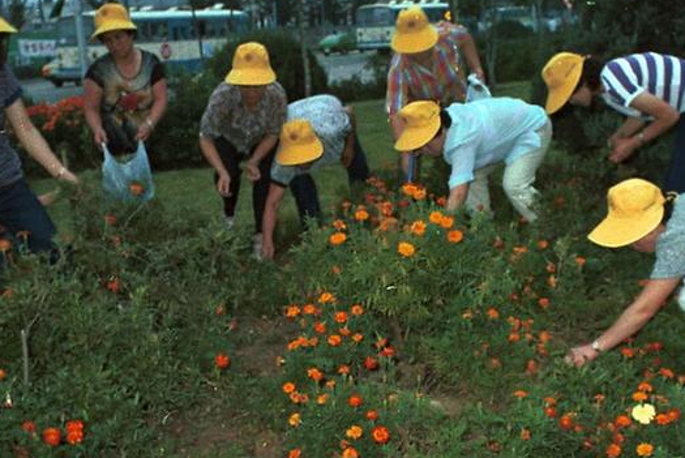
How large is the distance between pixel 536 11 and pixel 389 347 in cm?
3137

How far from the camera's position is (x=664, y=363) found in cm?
397

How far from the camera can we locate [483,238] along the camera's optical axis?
161 inches

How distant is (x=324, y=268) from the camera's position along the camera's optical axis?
414 cm

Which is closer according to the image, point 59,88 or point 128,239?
point 128,239

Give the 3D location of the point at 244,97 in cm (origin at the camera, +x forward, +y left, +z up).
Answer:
(563, 55, 74)

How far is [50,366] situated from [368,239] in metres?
1.31

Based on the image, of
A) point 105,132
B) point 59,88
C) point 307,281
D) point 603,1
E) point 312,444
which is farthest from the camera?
point 59,88

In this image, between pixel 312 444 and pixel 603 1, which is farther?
pixel 603 1

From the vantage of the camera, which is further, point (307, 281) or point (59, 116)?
point (59, 116)

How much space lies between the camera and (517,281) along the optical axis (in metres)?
4.03

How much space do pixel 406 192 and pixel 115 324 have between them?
56.4 inches

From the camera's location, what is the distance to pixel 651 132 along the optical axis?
489 cm

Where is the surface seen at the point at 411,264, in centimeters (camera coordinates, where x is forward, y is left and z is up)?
(385, -27, -14)

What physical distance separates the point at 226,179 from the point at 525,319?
2.21m

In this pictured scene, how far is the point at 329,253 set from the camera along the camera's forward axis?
4203 millimetres

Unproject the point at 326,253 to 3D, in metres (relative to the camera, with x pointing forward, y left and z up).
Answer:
(4.21, 0.07, -0.10)

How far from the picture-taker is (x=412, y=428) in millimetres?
3409

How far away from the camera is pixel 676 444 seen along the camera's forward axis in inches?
126

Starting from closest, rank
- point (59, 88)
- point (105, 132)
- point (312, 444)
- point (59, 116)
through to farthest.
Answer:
point (312, 444) < point (105, 132) < point (59, 116) < point (59, 88)

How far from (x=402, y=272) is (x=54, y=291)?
52.5 inches

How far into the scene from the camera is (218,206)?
346 inches

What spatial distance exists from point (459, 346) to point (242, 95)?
8.04 ft
